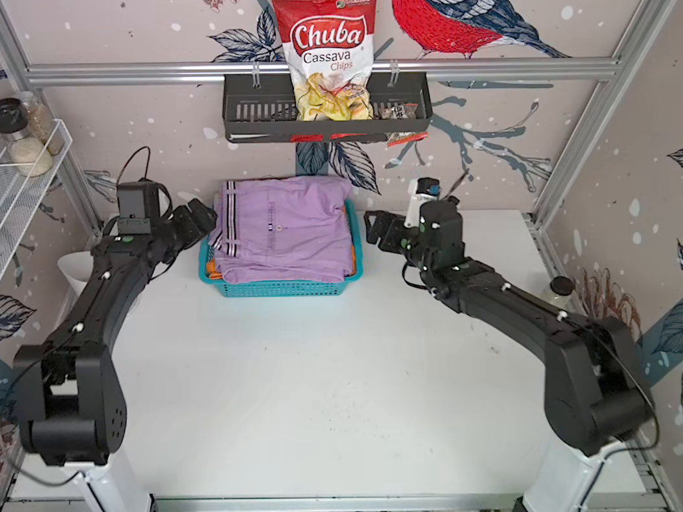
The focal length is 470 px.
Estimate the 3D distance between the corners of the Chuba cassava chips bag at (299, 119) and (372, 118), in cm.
13.9
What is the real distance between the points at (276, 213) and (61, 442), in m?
0.676
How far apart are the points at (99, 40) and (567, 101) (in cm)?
100.4
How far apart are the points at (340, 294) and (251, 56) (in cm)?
54.5
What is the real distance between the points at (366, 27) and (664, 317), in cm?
75.9
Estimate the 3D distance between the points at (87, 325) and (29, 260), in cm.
58.4
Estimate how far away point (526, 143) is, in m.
1.133
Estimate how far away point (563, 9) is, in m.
0.892
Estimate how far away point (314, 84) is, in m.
0.855
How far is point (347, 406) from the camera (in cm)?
90.9
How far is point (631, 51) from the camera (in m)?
0.902
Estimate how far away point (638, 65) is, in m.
0.923
